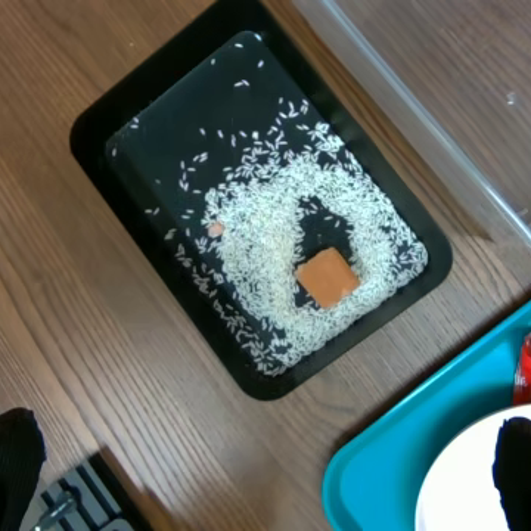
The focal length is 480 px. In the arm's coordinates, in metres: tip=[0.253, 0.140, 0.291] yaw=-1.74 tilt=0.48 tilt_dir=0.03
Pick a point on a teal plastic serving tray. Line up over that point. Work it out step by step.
Teal plastic serving tray: at (378, 469)
Where the gripper would land: (305, 314)
Error right in the image ~ 0.060 m
Error up in the image ~ -0.124 m
Image right, in the arm's axes = (cos(yaw), sin(yaw)) = (cos(-1.74), sin(-1.74)) = (-0.168, -0.986)
Image up, in the arm's axes = (-sin(yaw), cos(yaw)) = (0.986, -0.168)
Move = error right * image right + error up * image up = 0.060 * (-0.168, -0.986) + (-0.124) * (0.986, -0.168) = (-0.132, -0.038) m
Goal = tip + move = (0.253, 0.140) + (-0.132, -0.038) = (0.121, 0.102) m
Length of the move = sqrt((-0.132)**2 + (-0.038)**2) = 0.137 m
Lined up already (within 0.02 m)? 0.137 >= 0.02, so no
